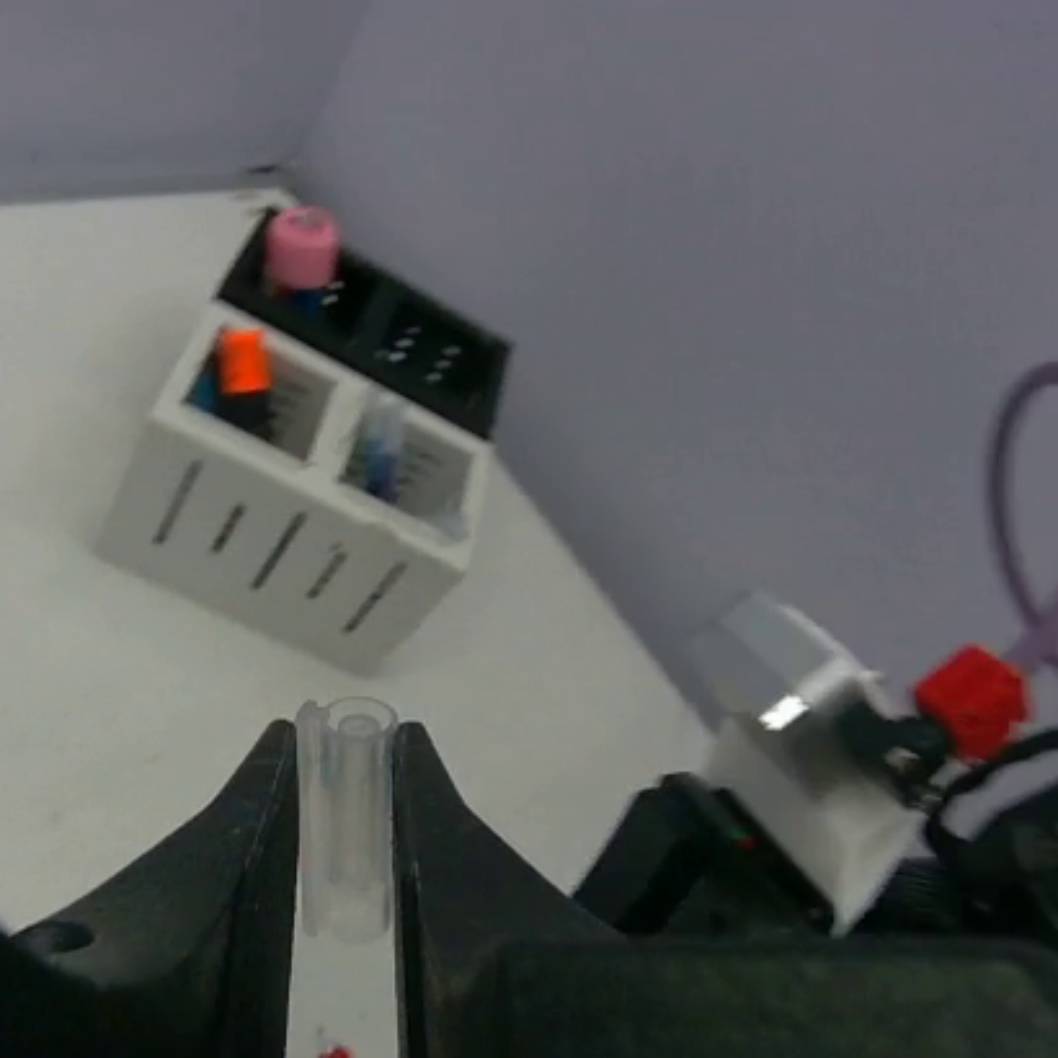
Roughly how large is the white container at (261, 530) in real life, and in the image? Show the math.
True span ≈ 18.6 cm
Edge pixels: (147, 421), (458, 577)
Span in the image = √((458 − 147)² + (577 − 421)²) = 348 px
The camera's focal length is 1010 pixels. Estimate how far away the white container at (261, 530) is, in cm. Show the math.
Distance from the camera = focal length × true span ÷ span in the image = 1010 × 18.6 ÷ 348 = 54.0 cm
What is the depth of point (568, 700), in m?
0.725
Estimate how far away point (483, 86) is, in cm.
79.2
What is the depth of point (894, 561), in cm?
67.8
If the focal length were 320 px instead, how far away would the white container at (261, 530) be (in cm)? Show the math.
Distance from the camera = focal length × true span ÷ span in the image = 320 × 18.6 ÷ 348 = 17.1 cm
